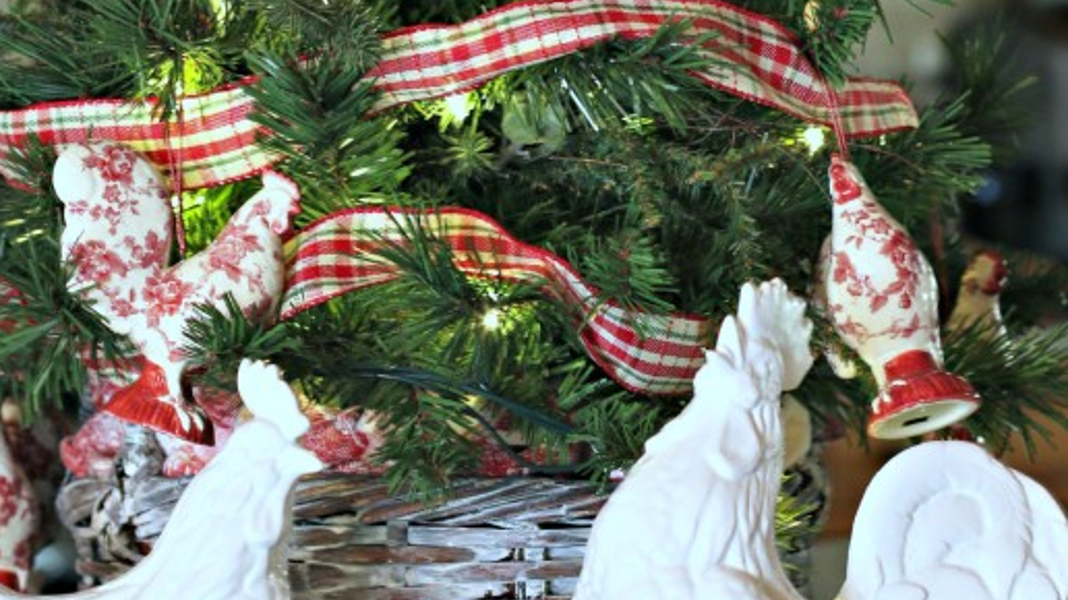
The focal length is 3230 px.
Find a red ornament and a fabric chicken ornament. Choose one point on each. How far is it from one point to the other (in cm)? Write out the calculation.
Red ornament: at (888, 313), depth ≈ 137.4 cm
Fabric chicken ornament: at (160, 288), depth ≈ 138.5 cm
Difference across the image ≈ 31.1 cm
Depth difference = 138.5 − 137.4 = 1.1 cm
Distance = √(difference across the image² + depth difference²) = √(31.1² + 1.1²) = 31.1 cm
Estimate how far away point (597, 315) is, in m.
1.364
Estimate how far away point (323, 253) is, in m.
1.382
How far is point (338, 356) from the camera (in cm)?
140.5
